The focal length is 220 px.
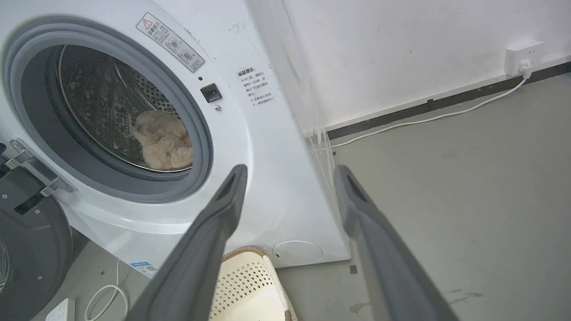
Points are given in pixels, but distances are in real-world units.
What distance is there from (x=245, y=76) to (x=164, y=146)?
373 mm

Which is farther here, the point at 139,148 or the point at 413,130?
the point at 413,130

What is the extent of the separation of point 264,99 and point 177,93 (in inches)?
4.88

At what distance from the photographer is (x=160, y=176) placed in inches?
19.93

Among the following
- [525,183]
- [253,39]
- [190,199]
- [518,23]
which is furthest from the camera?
[518,23]

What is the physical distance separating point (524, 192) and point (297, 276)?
1.894ft

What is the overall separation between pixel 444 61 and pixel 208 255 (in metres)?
0.919

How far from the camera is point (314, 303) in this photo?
19.18 inches

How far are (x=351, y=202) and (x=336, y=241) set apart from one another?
413 millimetres

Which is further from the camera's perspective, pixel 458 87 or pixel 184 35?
pixel 458 87

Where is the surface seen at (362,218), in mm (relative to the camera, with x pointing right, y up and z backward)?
(30, -23, -80)

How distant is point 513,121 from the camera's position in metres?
0.636

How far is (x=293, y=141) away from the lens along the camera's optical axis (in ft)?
1.014

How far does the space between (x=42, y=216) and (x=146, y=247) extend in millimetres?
215

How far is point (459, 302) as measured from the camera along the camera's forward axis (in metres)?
0.390

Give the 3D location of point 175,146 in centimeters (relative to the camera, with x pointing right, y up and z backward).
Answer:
(-26.7, 2.9, -54.5)

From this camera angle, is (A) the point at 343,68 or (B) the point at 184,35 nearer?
(B) the point at 184,35

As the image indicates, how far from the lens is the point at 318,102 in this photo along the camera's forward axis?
0.836 meters

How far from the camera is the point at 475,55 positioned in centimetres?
68.7

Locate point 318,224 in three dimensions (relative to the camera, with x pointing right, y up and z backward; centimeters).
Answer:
(6.9, -12.9, -42.2)

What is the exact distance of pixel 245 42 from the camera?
236 mm

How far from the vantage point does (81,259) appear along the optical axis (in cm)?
97.7

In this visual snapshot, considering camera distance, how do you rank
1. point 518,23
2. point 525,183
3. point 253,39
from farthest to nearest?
point 518,23
point 525,183
point 253,39
